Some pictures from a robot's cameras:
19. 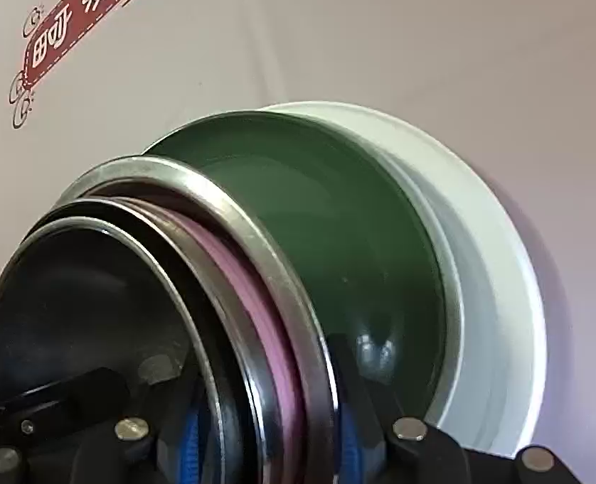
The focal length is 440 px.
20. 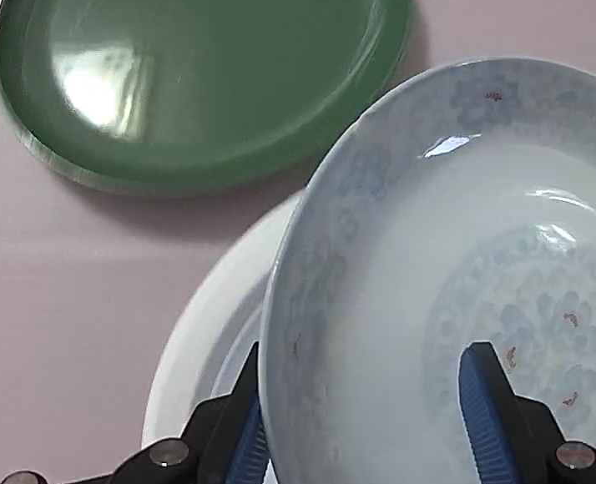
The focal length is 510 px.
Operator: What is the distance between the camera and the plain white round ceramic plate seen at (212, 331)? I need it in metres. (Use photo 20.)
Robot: 0.160
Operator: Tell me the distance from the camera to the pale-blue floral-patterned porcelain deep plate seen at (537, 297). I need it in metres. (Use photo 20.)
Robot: 0.141
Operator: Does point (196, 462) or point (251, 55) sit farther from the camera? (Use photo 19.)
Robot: point (251, 55)
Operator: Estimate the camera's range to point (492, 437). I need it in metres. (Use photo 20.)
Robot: 0.086
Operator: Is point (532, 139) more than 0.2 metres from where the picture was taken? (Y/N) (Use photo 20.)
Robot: N.
